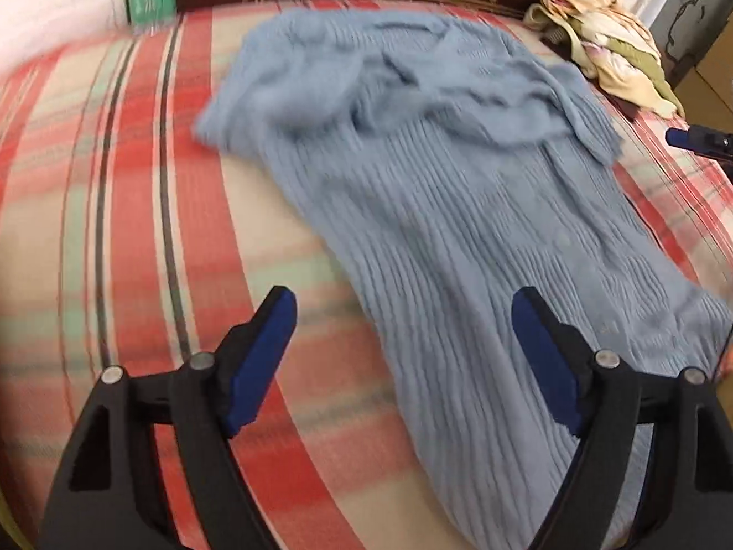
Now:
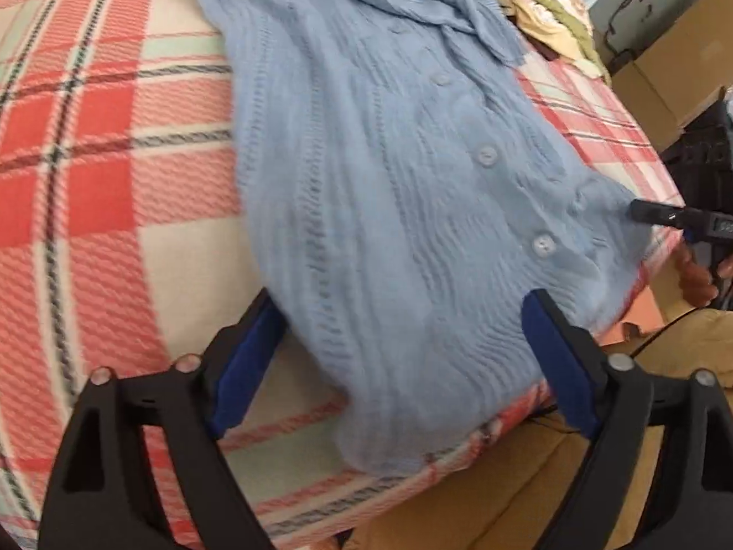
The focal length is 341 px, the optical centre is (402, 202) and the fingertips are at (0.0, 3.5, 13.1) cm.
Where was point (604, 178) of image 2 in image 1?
[701, 295]
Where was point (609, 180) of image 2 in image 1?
[705, 295]
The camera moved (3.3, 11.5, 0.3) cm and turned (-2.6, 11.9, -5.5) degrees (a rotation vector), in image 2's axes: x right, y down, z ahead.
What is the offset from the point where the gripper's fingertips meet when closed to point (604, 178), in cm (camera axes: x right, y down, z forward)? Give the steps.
In image 1: (701, 295)
Lens distortion: too large to triangulate
Estimated depth ≈ 25.4 cm
Right of the camera ≈ 17.2 cm
Down from the camera ≈ -2.0 cm
From the fingertips = (right, down, depth) - fingertips = (17.2, -2.0, 25.4) - (0.0, 3.5, 13.1) = (17.2, -5.5, 12.3) cm
Between the fingers? no
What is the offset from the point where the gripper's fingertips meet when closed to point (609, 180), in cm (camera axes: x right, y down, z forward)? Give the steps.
In image 1: (705, 295)
Lens distortion: too large to triangulate
Estimated depth ≈ 25.4 cm
Right of the camera ≈ 17.8 cm
Down from the camera ≈ -1.9 cm
From the fingertips = (right, down, depth) - fingertips = (17.8, -1.9, 25.4) - (0.0, 3.5, 13.1) = (17.8, -5.4, 12.3) cm
Between the fingers? no
